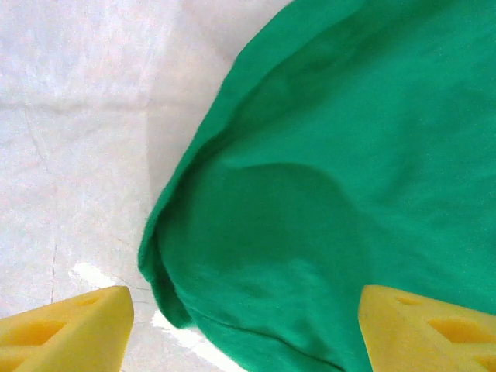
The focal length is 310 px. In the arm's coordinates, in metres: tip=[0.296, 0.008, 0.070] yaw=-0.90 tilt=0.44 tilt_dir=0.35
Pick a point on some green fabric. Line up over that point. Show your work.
Green fabric: at (335, 173)
Where the gripper would land: (230, 259)
Error right in the picture ≈ 0.050 m
Error up in the picture ≈ 0.038 m
Picture right, in the arm's axes = (cos(yaw), sin(yaw)) = (cos(-0.90), sin(-0.90)) = (0.622, -0.783)
Picture up, in the arm's axes = (-sin(yaw), cos(yaw)) = (0.783, 0.622)
Move = error right × picture right + error up × picture up = 0.050 × (0.622, -0.783) + 0.038 × (0.783, 0.622) = (0.061, -0.016) m
Target = tip + move = (0.296, 0.008) + (0.061, -0.016) = (0.357, -0.008) m
Length of the move = √(0.061² + (-0.016)²) = 0.063 m
Already lined up (within 0.02 m)? 0.063 ≥ 0.02, so no
